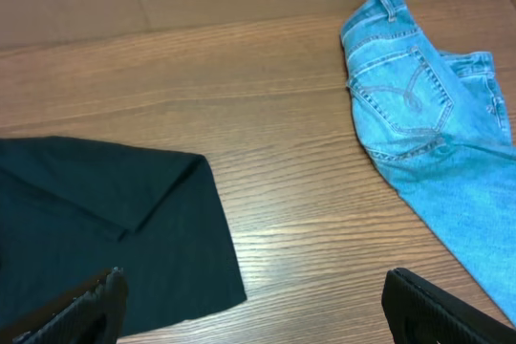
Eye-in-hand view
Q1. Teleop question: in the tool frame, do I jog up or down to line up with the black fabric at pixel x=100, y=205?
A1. down

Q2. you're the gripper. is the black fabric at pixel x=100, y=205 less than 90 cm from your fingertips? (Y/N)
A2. Y

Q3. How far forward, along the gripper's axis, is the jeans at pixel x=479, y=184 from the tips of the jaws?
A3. 293 mm

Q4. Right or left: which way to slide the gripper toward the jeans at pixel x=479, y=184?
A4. right

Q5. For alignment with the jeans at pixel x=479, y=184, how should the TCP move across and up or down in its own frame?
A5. right by 296 mm; down by 115 mm

